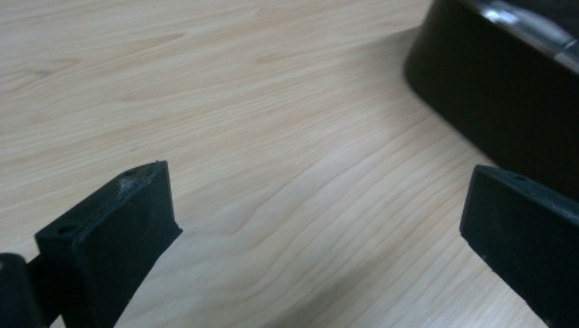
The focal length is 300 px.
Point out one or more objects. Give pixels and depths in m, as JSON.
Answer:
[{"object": "tray wall", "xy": [492, 88], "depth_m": 0.161}]

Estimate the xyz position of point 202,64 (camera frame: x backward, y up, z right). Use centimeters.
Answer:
(-20.4, 6.9, -6.0)

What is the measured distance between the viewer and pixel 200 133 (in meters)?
0.17

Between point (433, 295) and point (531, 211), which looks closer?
point (531, 211)

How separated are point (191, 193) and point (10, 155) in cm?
9.8

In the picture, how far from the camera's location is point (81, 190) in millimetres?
145

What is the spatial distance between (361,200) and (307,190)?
2.8cm

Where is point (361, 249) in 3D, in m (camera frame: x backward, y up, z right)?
(-0.139, -0.040, 0.034)

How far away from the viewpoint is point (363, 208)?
0.15 meters

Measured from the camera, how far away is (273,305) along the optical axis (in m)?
0.12

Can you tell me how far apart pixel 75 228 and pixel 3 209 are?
120 mm

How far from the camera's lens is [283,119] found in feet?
0.59

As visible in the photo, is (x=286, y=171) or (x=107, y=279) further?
(x=286, y=171)

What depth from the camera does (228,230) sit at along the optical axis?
0.457 ft

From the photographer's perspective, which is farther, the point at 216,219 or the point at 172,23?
the point at 172,23

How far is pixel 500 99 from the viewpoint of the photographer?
0.521 feet

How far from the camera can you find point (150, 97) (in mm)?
183

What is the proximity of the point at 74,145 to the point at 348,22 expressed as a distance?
0.22m
